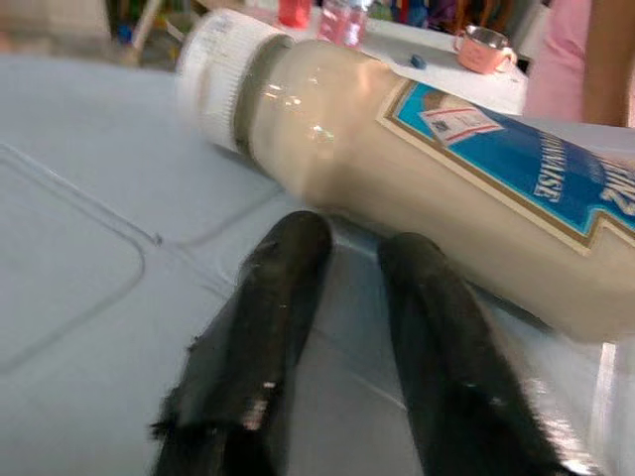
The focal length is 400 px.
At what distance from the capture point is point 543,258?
9.4 centimetres

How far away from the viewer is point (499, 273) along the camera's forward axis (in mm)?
101

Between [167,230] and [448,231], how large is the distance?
0.072m

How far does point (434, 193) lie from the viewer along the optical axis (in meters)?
0.097

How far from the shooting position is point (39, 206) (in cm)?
10.4

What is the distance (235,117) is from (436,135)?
0.170 feet

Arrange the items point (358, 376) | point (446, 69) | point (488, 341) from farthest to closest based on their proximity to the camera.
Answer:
point (446, 69), point (358, 376), point (488, 341)

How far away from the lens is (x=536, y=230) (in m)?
0.093

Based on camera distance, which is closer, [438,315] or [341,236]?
[438,315]

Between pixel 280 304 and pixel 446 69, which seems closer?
pixel 280 304

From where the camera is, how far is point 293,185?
0.342 ft

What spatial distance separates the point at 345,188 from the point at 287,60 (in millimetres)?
39

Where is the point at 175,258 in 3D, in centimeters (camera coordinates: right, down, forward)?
(-3.5, 0.7, 10.0)

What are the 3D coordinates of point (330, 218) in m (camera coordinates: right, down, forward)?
(0.003, -0.003, 0.107)

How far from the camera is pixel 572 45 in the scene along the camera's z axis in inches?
31.86

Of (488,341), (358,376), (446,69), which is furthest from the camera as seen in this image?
(446,69)

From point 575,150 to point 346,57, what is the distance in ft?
0.218

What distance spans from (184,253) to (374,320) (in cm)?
5.1

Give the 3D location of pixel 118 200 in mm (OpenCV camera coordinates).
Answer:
(-54, -8, 110)

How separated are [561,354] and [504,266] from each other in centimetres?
3.0

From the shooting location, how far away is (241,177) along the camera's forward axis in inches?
5.05

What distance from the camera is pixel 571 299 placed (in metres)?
0.097

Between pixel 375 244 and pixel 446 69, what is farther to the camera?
pixel 446 69
